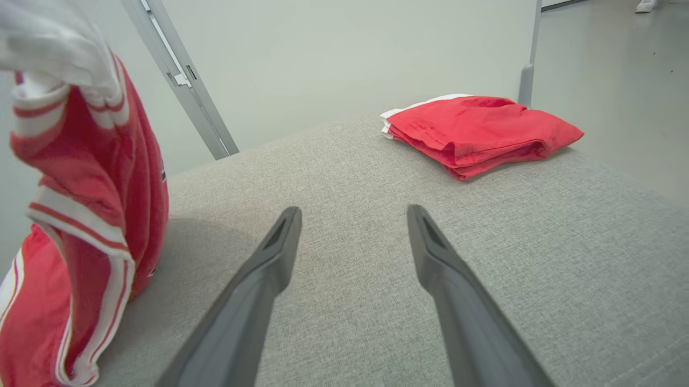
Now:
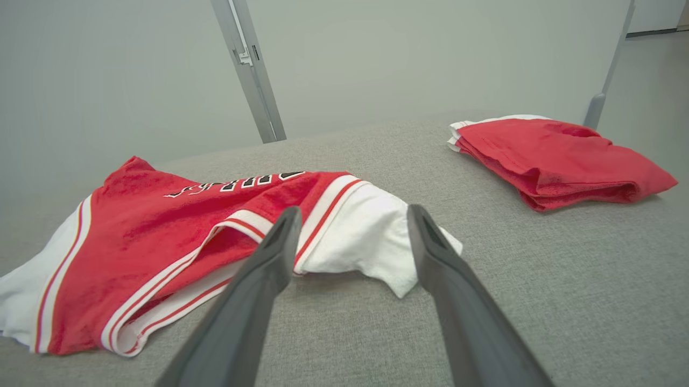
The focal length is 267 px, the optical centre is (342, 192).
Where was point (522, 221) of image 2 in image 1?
[448, 192]
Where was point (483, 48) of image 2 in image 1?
[413, 37]
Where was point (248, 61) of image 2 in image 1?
[186, 82]
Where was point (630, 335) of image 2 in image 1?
[546, 275]
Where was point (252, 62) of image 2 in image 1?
[190, 82]
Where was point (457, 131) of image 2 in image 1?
[387, 120]
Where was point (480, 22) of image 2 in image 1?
[406, 14]
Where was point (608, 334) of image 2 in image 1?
[527, 278]
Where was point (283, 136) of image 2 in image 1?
[235, 150]
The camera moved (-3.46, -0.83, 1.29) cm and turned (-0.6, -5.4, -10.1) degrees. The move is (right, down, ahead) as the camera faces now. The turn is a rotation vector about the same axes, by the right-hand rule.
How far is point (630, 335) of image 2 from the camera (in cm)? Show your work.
In image 1: (546, 275)
Lens distortion: too large to triangulate
Depth ≈ 15.5 cm
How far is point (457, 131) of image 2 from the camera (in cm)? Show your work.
In image 1: (387, 120)
Lens distortion: small
Without the rotation = (387, 120) rotated by (0.6, 5.4, 10.1) degrees = (426, 127)
Shift in x = 426 - 457 = -31 px
Pixels from centre = 426 - 342 = 84 px
Depth = (focal length × move right - pixels from centre × move ahead) / shift = (267 × (-3.46) - 84 × 1.29) / (-31) = (-923.82 - 108.36) / (-31) = -1032.18 / (-31) = 33.3 cm
